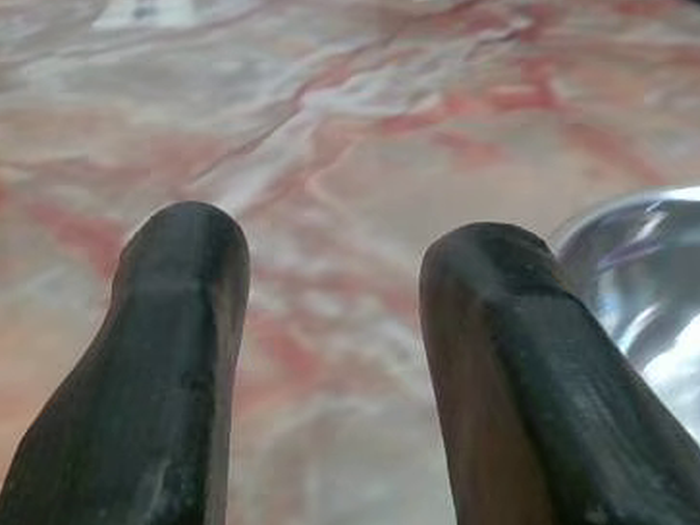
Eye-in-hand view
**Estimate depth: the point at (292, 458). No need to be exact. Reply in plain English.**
259 millimetres or so.

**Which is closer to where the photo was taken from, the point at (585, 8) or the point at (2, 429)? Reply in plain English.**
That's the point at (2, 429).

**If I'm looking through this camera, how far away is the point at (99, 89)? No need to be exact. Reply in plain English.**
That's 548 millimetres.

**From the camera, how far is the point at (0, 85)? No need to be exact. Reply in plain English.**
It's 568 millimetres away.

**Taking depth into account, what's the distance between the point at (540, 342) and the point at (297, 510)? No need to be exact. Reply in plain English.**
Roughly 184 millimetres.

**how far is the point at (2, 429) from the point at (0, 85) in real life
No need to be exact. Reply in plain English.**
383 millimetres

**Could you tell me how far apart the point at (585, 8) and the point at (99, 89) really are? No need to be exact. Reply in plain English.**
Best guess: 394 millimetres.

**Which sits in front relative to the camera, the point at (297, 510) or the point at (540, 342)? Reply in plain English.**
Going with the point at (540, 342).

